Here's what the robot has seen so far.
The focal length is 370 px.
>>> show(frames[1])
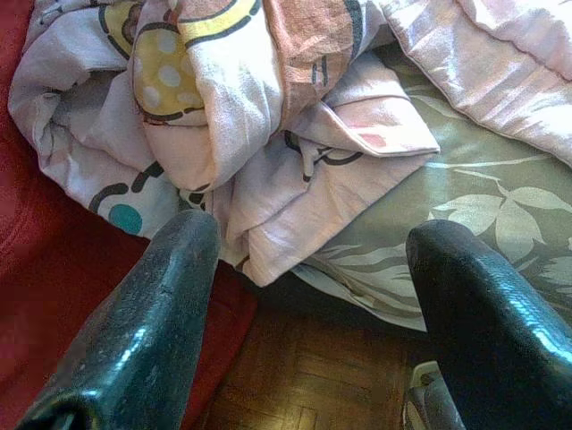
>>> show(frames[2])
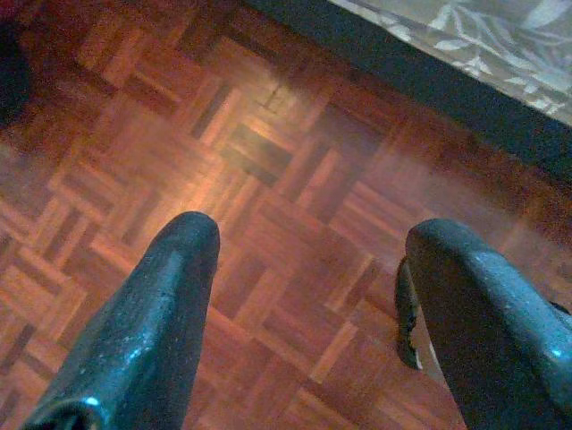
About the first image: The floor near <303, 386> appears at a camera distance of 58 cm.
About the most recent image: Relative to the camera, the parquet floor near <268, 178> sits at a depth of 69 cm.
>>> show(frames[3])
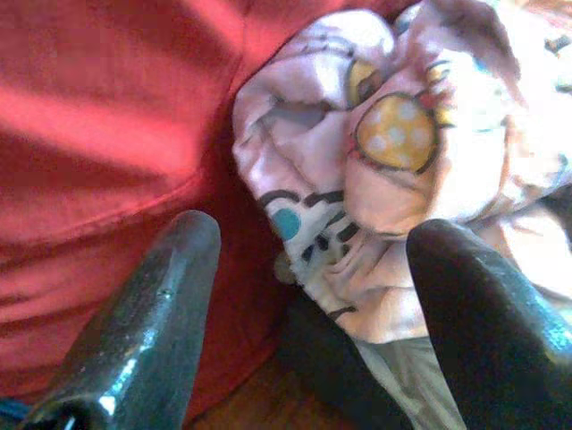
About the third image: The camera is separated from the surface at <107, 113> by 20 cm.
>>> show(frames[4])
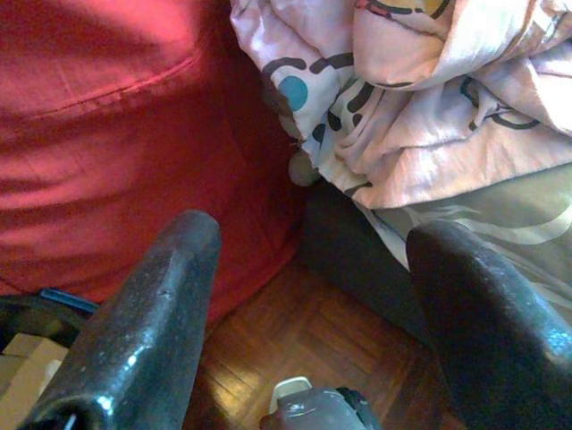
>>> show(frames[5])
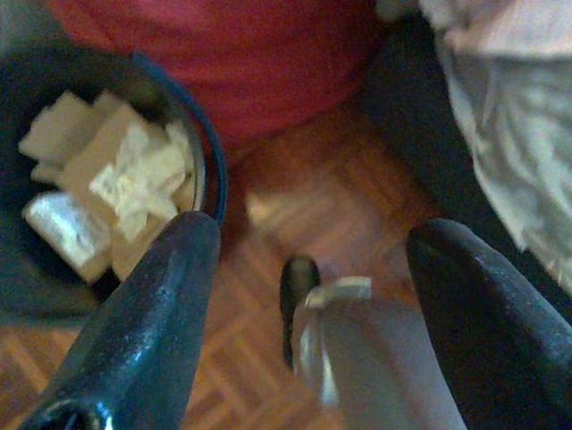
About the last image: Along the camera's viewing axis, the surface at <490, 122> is 39 cm out.
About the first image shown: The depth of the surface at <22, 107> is 27 cm.
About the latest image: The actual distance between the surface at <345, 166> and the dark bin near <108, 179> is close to 39 cm.
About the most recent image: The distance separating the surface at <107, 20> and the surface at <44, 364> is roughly 60 cm.
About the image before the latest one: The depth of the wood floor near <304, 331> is 60 cm.
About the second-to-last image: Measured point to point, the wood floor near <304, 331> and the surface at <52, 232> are 42 cm apart.
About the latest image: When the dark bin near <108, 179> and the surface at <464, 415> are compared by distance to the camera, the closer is the surface at <464, 415>.
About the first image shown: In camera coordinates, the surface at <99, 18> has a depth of 26 cm.
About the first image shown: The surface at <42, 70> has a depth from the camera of 26 cm.
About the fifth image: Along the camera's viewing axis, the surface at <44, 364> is 63 cm out.
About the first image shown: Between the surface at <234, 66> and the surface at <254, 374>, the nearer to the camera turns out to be the surface at <234, 66>.
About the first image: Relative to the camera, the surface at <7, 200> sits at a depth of 27 cm.
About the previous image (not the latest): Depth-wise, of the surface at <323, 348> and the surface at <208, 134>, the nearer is the surface at <208, 134>.
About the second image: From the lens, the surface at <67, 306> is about 73 cm away.
